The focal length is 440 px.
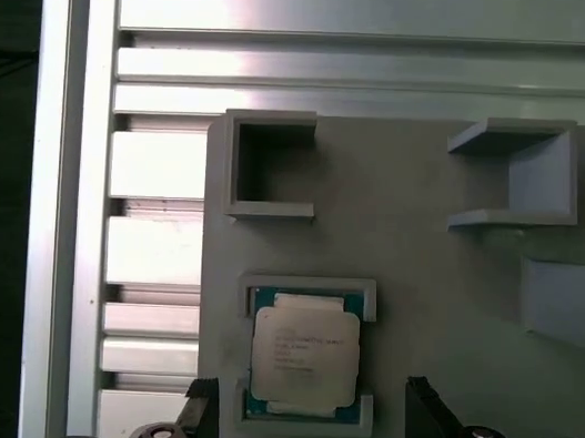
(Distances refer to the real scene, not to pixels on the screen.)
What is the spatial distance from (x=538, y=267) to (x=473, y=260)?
1.02 inches

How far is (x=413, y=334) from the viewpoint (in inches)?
7.61

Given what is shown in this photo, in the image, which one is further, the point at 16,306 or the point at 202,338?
the point at 16,306

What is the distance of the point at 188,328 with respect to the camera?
0.20m

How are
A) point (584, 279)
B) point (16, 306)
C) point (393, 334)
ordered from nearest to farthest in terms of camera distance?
point (584, 279)
point (393, 334)
point (16, 306)

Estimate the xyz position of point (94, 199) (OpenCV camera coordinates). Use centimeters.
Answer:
(-9.2, -0.9, 20.3)

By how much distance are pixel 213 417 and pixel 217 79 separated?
0.479ft

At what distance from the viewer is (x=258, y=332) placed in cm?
17.9

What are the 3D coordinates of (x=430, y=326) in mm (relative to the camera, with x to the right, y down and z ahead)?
(60, 47, 193)

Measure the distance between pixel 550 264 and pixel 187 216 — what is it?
157mm

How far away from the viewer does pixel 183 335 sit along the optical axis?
0.20 m

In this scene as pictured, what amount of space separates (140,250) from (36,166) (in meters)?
0.06

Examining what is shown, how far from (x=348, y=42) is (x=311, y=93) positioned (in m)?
0.03

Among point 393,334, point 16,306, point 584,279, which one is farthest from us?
point 16,306

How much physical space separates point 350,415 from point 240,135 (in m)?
0.12

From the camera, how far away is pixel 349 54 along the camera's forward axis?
20.6 cm

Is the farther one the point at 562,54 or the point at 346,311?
the point at 562,54

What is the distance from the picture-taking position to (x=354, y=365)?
17.8 cm

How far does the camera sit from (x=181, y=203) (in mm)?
205

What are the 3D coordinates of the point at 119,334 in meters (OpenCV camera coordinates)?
(-0.080, 0.053, 0.202)

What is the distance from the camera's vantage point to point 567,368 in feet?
0.63

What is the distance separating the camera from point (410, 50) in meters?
0.21

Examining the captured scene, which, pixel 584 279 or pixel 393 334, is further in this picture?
pixel 393 334
